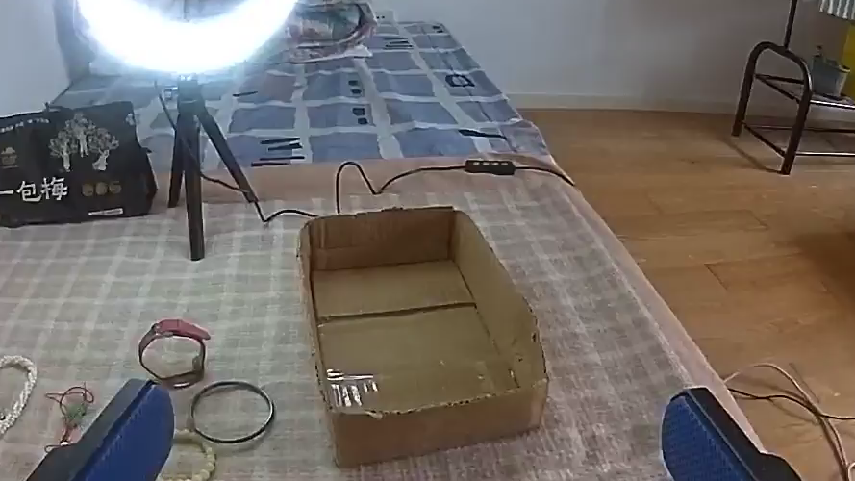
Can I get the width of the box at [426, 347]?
0.195 m
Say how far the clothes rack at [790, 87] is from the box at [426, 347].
1.896 m
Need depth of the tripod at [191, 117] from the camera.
0.641 m
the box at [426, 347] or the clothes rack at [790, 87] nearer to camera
the box
